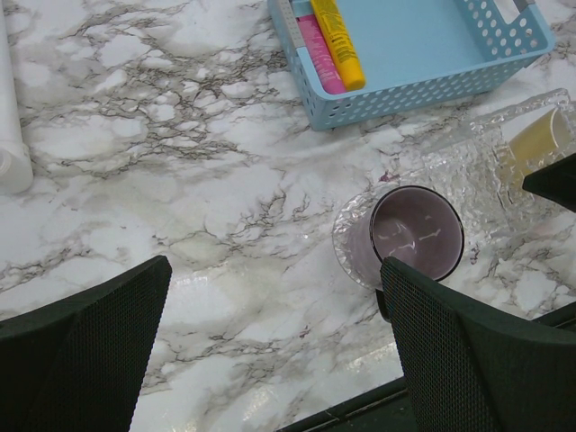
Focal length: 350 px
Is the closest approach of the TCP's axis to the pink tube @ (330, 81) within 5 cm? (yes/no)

no

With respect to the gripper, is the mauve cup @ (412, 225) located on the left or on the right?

right

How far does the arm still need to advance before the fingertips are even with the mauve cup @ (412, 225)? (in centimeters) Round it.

16 cm

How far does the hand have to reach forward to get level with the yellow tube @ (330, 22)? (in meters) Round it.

0.38 m

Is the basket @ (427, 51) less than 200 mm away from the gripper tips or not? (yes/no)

no

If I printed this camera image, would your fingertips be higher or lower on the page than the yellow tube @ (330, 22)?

lower

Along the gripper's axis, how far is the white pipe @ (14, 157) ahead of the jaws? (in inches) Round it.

7 in

